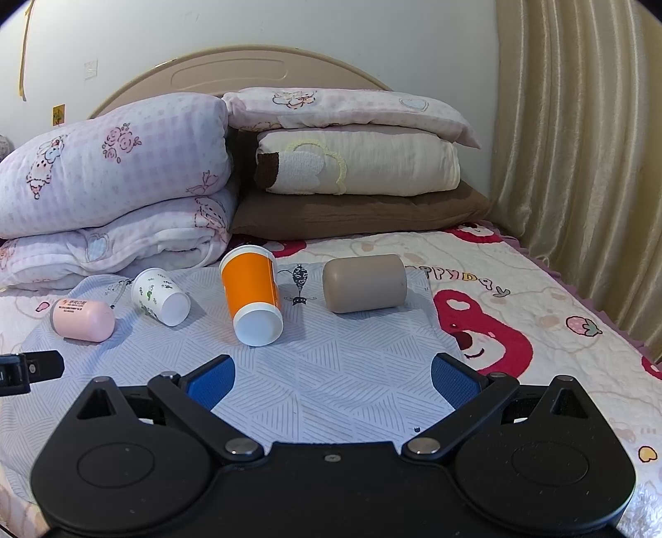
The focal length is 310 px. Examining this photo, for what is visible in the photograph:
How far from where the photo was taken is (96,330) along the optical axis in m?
0.328

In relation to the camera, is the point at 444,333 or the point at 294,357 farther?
the point at 444,333

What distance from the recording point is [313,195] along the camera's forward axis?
663 millimetres

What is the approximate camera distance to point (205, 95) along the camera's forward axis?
0.456 meters

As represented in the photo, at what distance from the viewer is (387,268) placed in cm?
40.5

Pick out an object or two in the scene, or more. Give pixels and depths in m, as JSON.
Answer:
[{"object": "orange cup", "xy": [250, 296], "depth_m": 0.359}, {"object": "curtain", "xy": [579, 145], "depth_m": 0.671}, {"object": "bed", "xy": [538, 298], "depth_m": 0.507}]

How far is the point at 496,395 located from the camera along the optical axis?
0.244ft

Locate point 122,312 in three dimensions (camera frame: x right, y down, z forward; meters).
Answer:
(-0.326, 0.040, 0.396)

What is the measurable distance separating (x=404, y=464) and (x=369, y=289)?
1.152ft

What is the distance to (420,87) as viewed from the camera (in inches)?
38.26

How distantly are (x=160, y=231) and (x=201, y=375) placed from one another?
0.499m

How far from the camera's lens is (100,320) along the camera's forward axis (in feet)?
1.093

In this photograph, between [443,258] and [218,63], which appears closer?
[443,258]

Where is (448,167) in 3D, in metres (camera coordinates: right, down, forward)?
(0.278, -0.285, 0.661)

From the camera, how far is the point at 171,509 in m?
0.036

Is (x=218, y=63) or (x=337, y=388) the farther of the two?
(x=218, y=63)

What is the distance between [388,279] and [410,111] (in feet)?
1.498

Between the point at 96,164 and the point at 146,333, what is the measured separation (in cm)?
33.1
